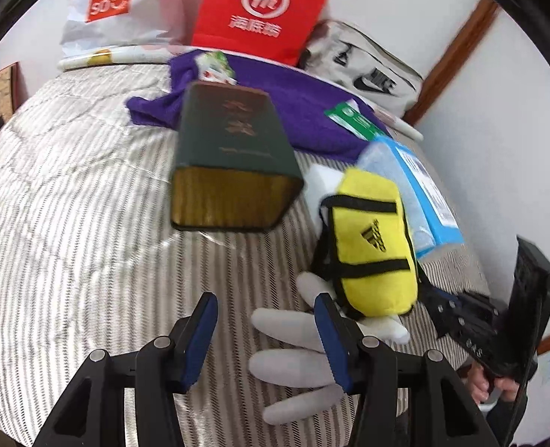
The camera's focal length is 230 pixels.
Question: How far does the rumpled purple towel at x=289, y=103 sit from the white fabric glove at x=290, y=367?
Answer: about 34.0 cm

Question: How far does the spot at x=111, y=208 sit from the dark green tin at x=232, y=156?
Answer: about 10.4 cm

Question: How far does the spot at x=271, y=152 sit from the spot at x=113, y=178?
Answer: about 13.3 cm

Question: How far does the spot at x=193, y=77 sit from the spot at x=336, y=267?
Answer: about 25.7 cm

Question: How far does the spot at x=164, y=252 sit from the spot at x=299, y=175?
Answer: about 10.1 cm

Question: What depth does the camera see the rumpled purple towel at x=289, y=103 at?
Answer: about 32.2 cm

